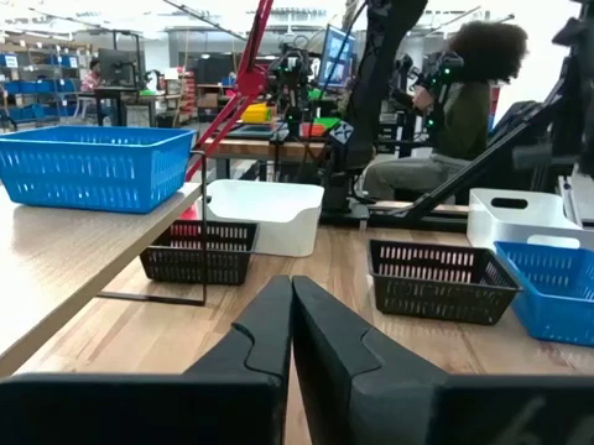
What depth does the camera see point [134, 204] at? Approx. 0.327 m
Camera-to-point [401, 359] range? Approx. 0.063 m
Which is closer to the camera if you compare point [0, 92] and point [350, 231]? Point [350, 231]
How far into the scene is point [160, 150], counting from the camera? Approx. 0.322 m
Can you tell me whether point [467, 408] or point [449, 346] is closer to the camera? Point [467, 408]
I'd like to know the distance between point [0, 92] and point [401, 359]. Approx. 4.365 m
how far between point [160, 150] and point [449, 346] Approx. 0.344 m
